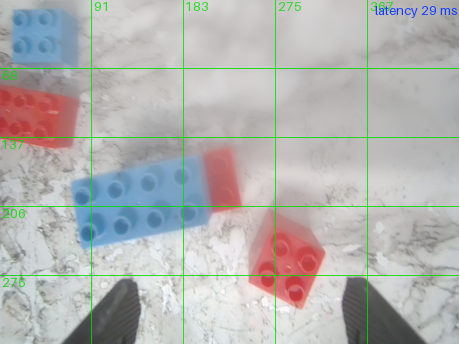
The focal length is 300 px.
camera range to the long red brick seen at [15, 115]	190 mm
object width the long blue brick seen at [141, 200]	31 mm
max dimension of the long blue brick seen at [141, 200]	65 mm
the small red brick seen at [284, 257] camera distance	157 mm
